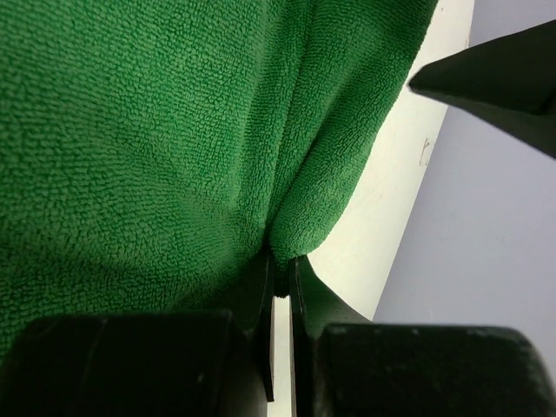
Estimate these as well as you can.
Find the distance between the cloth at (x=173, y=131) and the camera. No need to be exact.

I'd estimate 0.10 m.

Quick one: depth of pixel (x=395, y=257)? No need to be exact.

It's about 0.64 m away.

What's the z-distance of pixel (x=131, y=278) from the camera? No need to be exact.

0.09 m.

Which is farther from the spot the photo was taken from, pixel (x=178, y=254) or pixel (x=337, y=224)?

Probably pixel (x=337, y=224).

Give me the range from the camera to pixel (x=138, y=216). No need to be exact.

0.09 m.

